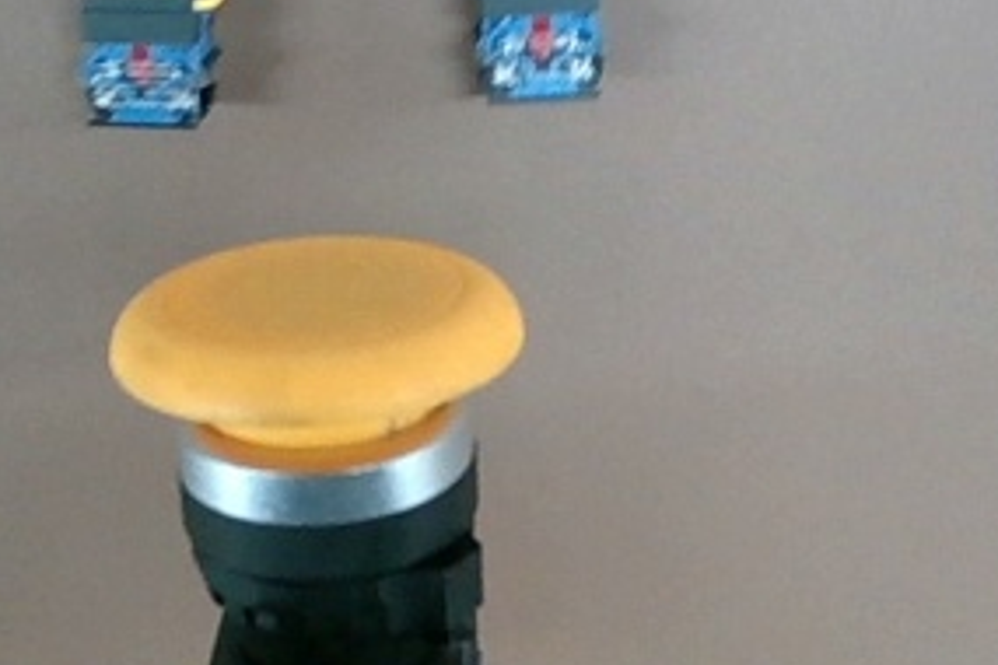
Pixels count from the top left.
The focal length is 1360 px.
the yellow cap near (299,337) estimated length (millimetres) = 39
measured depth of the yellow cap near (299,337) (millimetres) = 126
